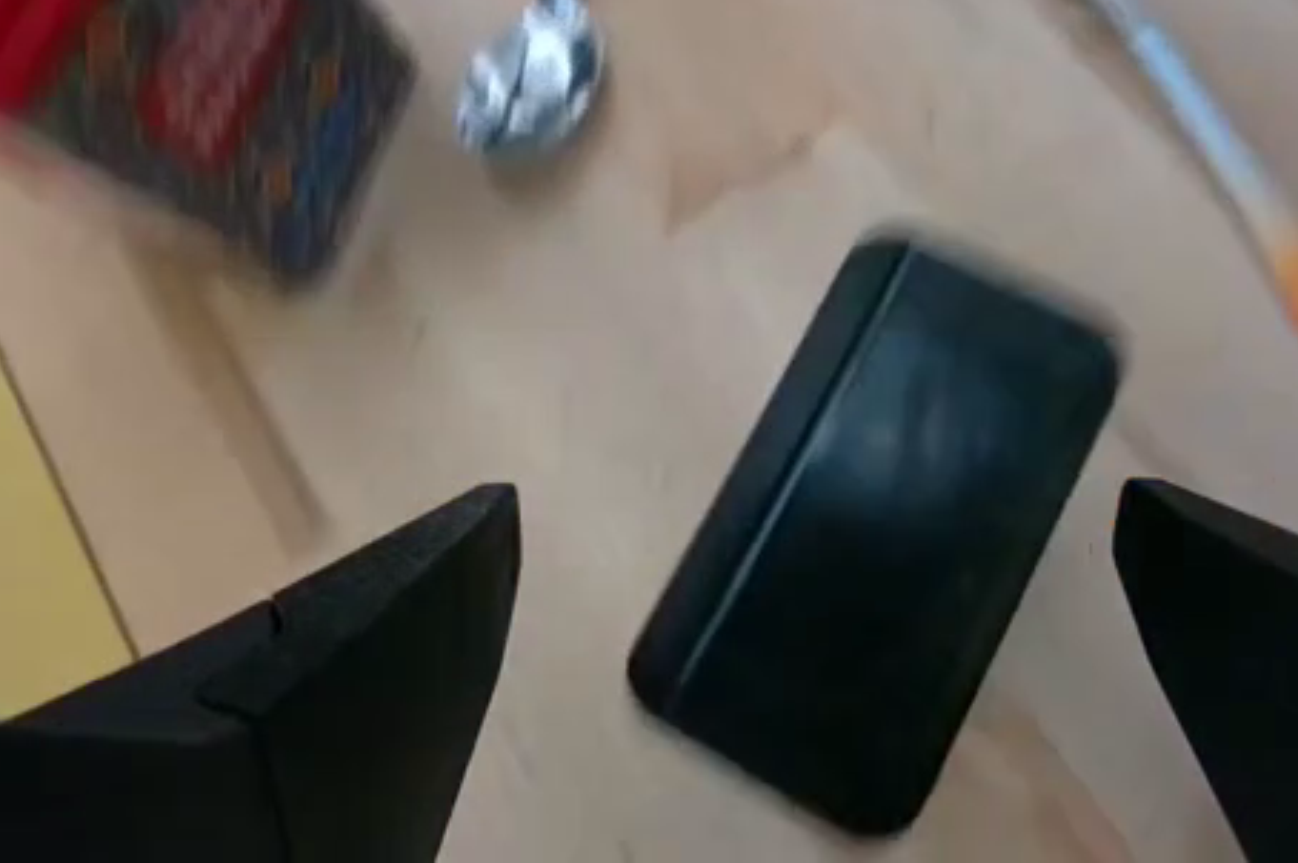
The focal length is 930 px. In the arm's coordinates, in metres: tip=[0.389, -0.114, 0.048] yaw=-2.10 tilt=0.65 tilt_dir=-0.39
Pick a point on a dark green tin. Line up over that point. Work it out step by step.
Dark green tin: pixel (884, 530)
Going straight down, the gripper lands at: (820, 520)
Gap right in the picture ≈ 0.006 m
Gap up in the picture ≈ -0.003 m
Picture right, in the arm's axes = (cos(yaw), sin(yaw)) = (cos(-2.10), sin(-2.10)) = (-0.505, -0.863)
Picture up, in the arm's axes = (-sin(yaw), cos(yaw)) = (0.863, -0.505)
Move = gap right × picture right + gap up × picture up = 0.006 × (-0.505, -0.863) + (-0.003) × (0.863, -0.505) = (-0.006, -0.004) m
New position = tip + move = (0.389, -0.114) + (-0.006, -0.004) = (0.383, -0.118) m
Length of the move = √((-0.006)² + (-0.004)²) = 0.007 m
Lined up already (within 0.02 m)? 0.007 < 0.02, so yes
